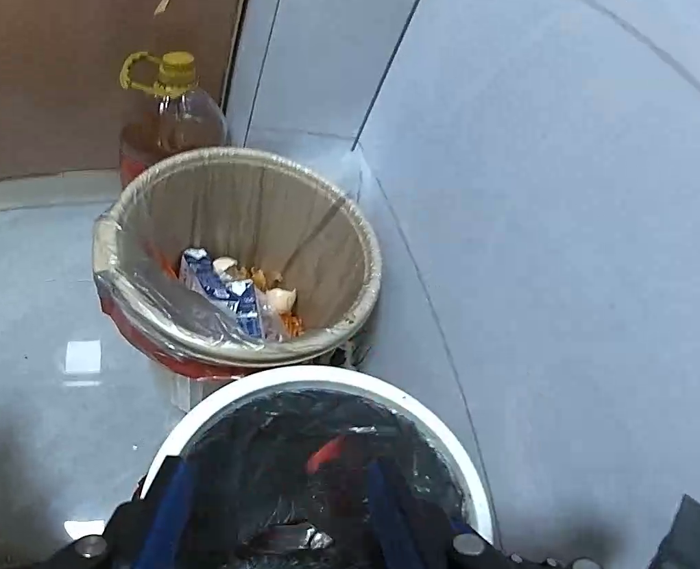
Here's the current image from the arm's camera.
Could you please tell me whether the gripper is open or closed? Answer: It's open.
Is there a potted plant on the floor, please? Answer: No, there isn't.
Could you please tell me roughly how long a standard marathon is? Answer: About 42 kilometres.
What distance separates the white bin at column 482, row 510 from the camera? I need it in centimeters. Roughly is fine. Answer: 27 cm.
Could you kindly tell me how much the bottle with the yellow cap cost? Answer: I'm sorry, but I can't tell what the bottle cost from a photo.
